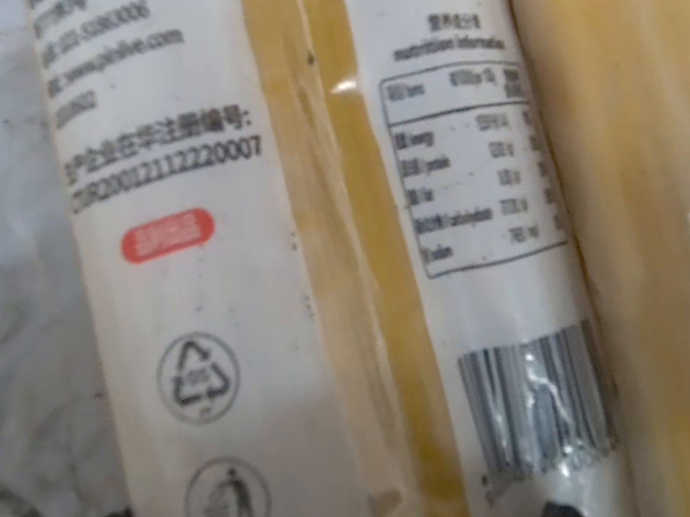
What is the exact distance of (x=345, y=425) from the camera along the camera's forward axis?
3.32 inches

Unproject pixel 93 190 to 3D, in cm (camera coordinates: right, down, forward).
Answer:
(-3.5, -0.9, 8.5)

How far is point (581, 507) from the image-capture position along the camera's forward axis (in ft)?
0.300

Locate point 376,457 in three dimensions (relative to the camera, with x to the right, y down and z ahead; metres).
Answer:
(0.004, 0.024, 0.085)

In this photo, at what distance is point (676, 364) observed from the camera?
0.092m

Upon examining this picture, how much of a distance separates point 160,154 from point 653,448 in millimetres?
82

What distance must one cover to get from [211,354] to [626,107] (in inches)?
2.76

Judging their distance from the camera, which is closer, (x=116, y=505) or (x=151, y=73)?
(x=151, y=73)

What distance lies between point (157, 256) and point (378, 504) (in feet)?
0.140

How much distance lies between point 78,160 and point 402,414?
0.056m

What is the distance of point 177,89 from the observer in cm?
8.3

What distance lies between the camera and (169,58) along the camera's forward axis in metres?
0.083

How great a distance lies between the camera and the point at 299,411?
0.084m

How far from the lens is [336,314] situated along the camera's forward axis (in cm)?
8.5

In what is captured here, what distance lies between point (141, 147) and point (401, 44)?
0.133 feet

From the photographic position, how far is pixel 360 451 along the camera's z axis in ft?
0.277

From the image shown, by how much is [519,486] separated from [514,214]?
1.42 inches

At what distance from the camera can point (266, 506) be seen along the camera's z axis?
83 mm

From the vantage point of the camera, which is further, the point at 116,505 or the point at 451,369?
the point at 116,505

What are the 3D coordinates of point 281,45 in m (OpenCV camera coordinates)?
(-0.009, -0.029, 0.087)
